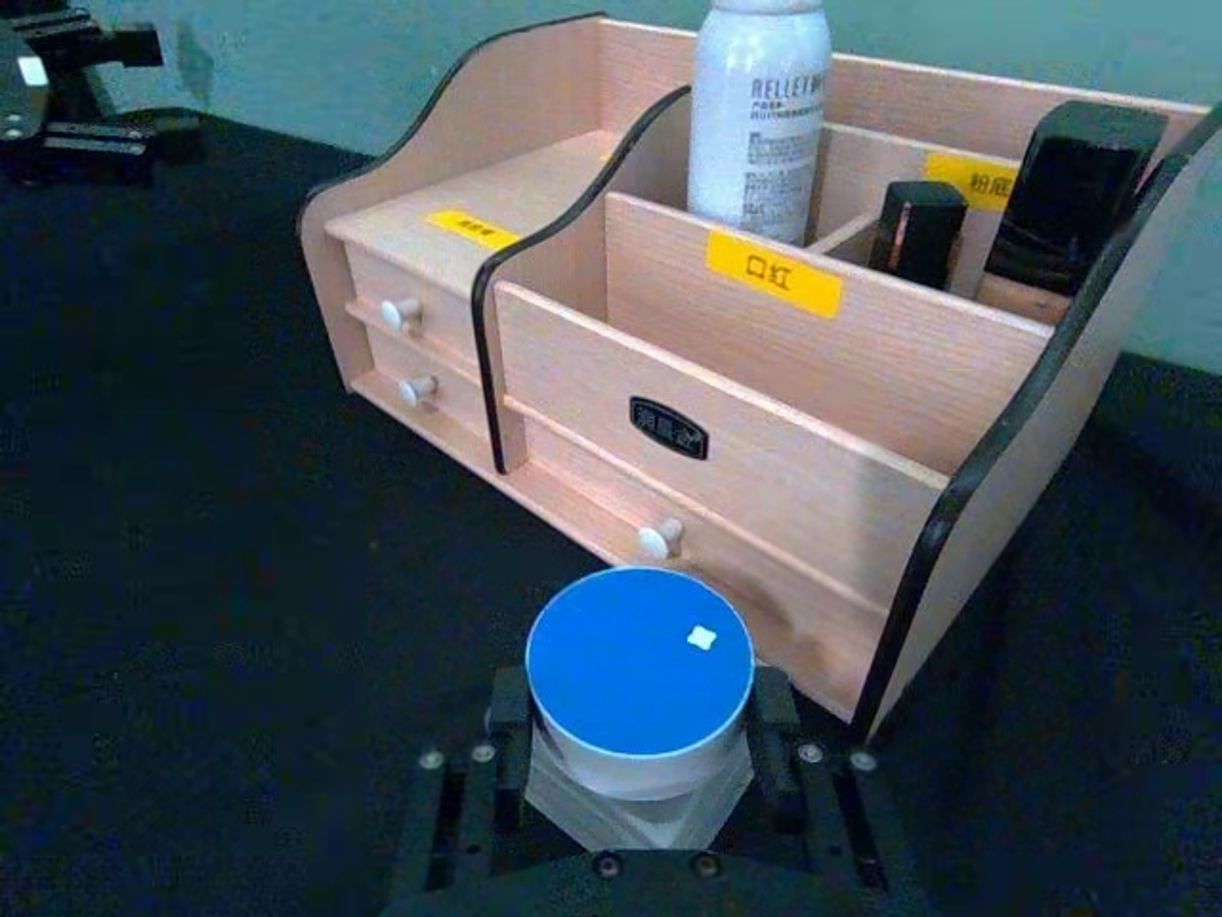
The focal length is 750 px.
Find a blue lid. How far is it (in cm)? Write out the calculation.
Location: (621, 673)
Edge pixels: (527, 661), (753, 661)
Apparent size = 753 - 527 = 226 px
Real size ≈ 4.6 cm
Depth = focal length * real size / apparent size = 750 * 4.6 / 226 = 15.3 cm
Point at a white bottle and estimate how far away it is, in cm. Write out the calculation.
Location: (760, 48)
Edge pixels: (694, 109), (819, 123)
Apparent size = sqrt((819 - 694)^2 + (123 - 109)^2) = 126 px
Real size ≈ 4.1 cm
Depth = focal length * real size / apparent size = 750 * 4.1 / 126 = 24.4 cm
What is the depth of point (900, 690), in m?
0.220
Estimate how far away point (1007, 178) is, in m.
0.235
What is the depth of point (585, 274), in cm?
28.7
